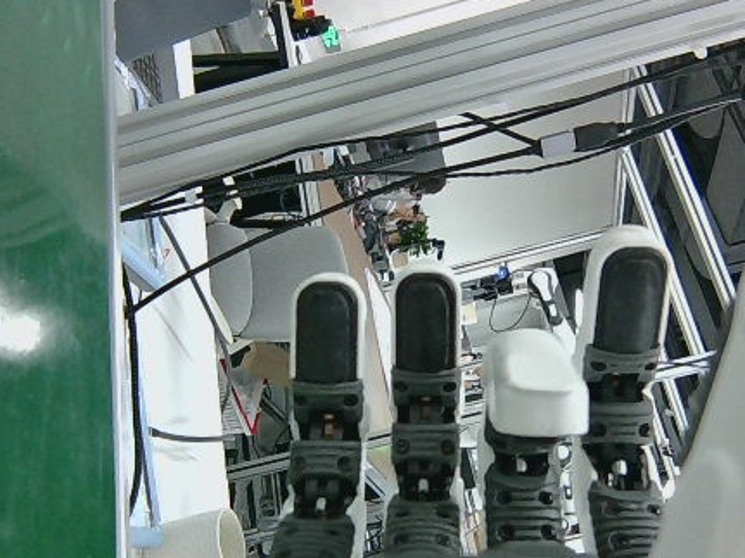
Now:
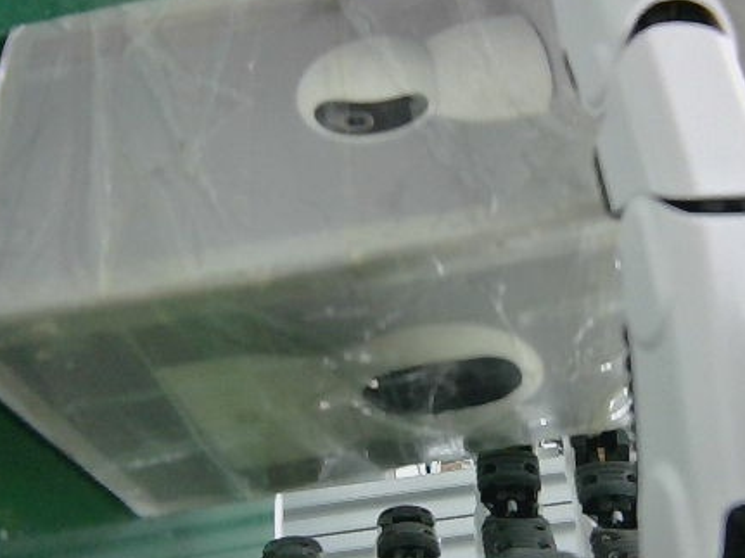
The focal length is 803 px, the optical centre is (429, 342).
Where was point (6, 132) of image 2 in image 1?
out of view
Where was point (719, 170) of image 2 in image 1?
moved
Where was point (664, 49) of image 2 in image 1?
moved
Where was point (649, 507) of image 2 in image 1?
on the gripper
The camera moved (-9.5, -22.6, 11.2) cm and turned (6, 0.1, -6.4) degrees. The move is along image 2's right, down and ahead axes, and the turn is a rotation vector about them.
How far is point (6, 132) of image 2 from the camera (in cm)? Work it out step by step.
In image 1: out of view, so can't triangulate
Estimated depth ≈ 20.0 cm
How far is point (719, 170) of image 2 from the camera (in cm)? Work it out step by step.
In image 1: it moved, so can't triangulate
Estimated depth ≈ 10.2 cm
